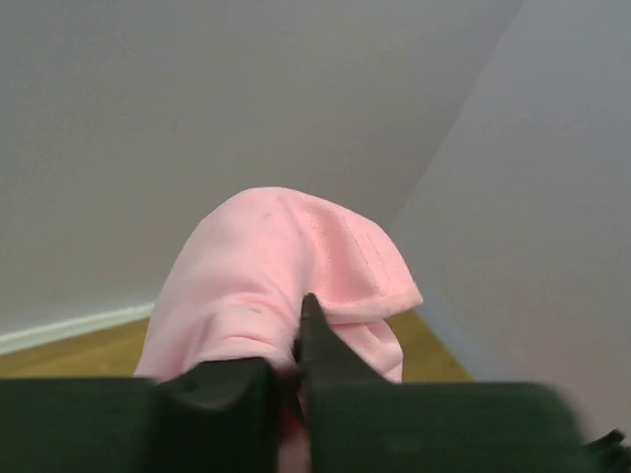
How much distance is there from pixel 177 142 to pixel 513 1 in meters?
0.565

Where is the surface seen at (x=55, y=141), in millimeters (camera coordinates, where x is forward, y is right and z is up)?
(463, -273, 99)

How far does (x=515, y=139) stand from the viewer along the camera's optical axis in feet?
2.496

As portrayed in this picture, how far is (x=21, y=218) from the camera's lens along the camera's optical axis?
50.3cm

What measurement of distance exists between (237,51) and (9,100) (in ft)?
0.765

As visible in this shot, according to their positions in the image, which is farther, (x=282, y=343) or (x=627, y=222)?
(x=627, y=222)

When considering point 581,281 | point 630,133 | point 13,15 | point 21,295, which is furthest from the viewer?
point 581,281

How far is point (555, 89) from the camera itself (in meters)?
0.701

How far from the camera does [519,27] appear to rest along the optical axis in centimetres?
73.1

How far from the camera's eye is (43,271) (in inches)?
22.53

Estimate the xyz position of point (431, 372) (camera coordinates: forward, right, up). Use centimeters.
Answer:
(83.2, 21.8, -25.6)

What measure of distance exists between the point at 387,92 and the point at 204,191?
318 mm

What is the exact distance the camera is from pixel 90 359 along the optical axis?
617 mm

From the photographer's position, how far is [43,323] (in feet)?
2.065

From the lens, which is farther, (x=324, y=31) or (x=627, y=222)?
(x=627, y=222)

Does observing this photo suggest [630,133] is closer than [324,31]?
No

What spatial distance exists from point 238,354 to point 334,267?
0.234 feet

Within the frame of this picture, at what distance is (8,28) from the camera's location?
37.5 centimetres

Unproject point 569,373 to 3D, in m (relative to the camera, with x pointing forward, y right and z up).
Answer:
(0.738, 0.425, -0.230)

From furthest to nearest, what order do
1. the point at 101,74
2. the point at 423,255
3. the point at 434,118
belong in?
the point at 423,255 → the point at 434,118 → the point at 101,74

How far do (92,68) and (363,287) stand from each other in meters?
0.408

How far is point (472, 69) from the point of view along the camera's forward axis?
77.0cm

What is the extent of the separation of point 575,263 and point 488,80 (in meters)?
0.345
